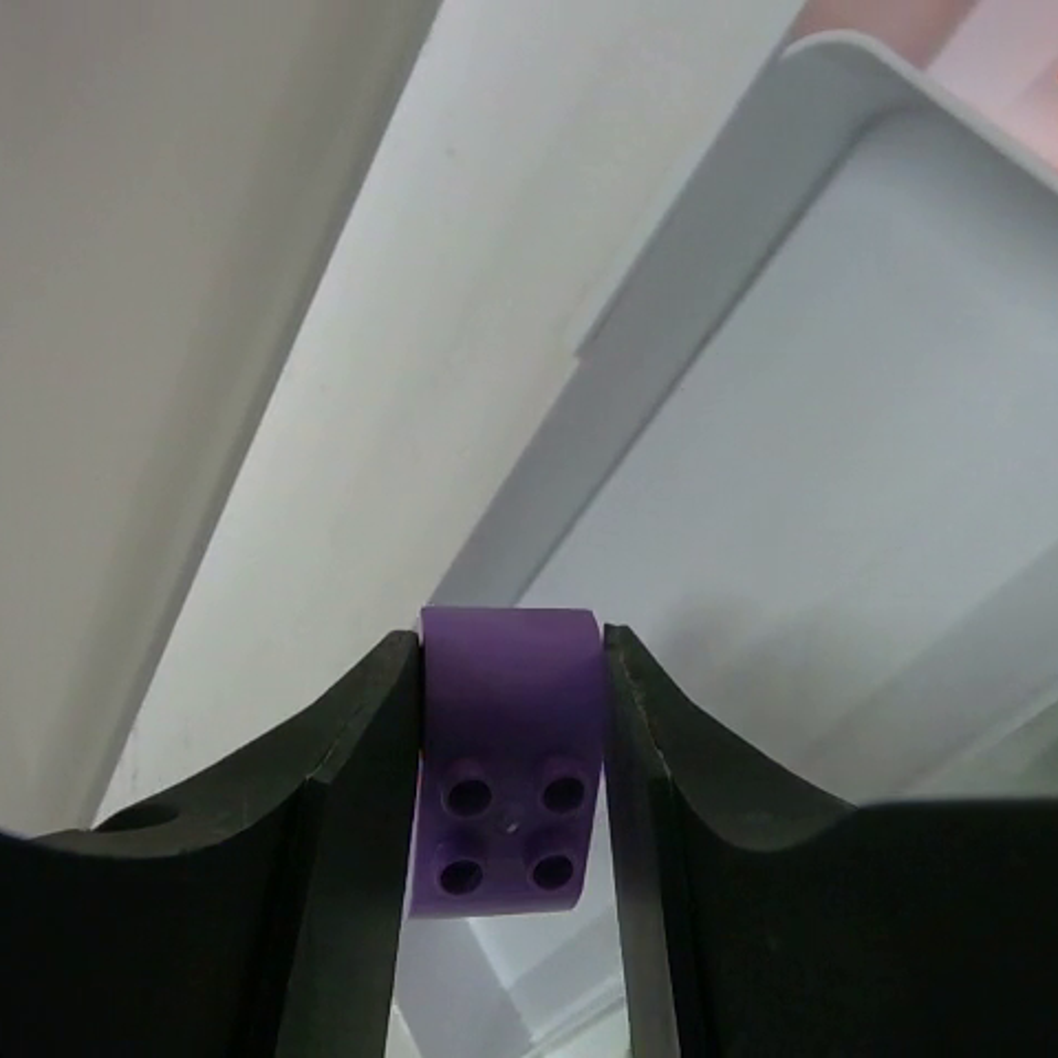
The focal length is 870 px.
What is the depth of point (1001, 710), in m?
0.16
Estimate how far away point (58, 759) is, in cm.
51.7
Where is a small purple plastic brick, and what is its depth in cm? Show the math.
Location: (512, 677)
Edges: (505, 914), (516, 612)
Span in pixels = sqrt((516 - 505)^2 + (914 - 612)^2) = 302 px
True span ≈ 5.0 cm
Distance from the camera = focal length * true span / span in pixels = 870 * 5.0 / 302 = 14.4 cm
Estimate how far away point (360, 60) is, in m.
0.27
